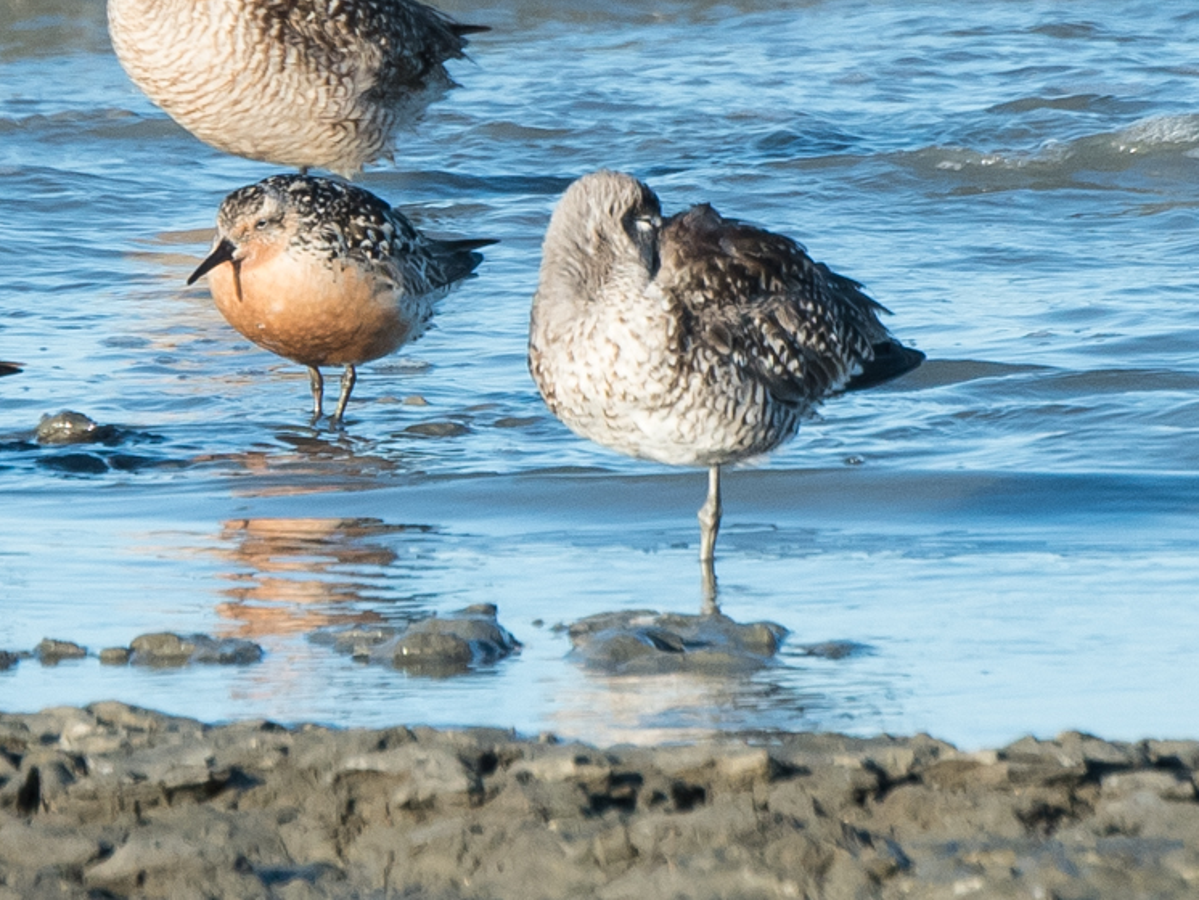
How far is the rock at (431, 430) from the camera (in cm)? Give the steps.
Endpoints: (404, 428), (470, 428)
Real span: about 19.0 cm
Span in pixels = 470 - 404 = 66 px
Focal length: about 5120 px
Distance from the camera = focal length * real span / span in pixels = 5120 * 19.0 / 66 = 1473.9 cm
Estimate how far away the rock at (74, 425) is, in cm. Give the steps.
Endpoints: (36, 431), (113, 427)
Real span: about 22.0 cm
Span in pixels = sqrt((113 - 36)^2 + (431 - 427)^2) = 77 px
Distance from the camera = focal length * real span / span in pixels = 5120 * 22.0 / 77 = 1462.9 cm
